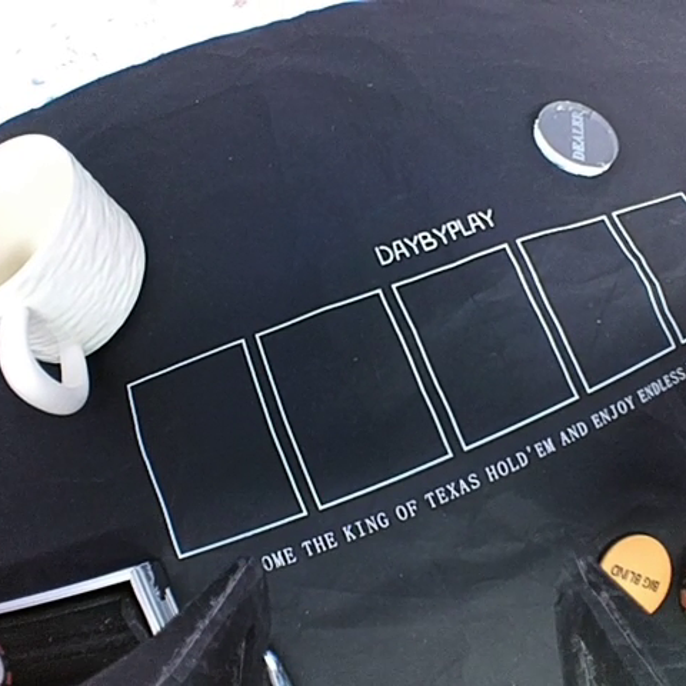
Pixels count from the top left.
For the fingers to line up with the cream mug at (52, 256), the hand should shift 6.1 inches to the left.
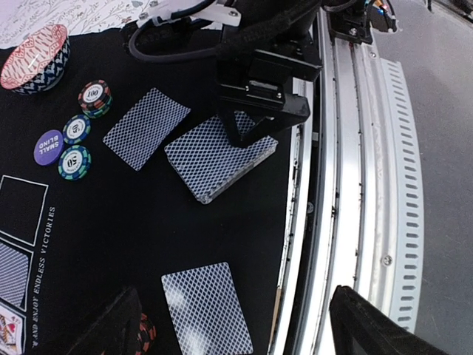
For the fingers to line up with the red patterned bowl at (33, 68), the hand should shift 12.0 inches to the left.
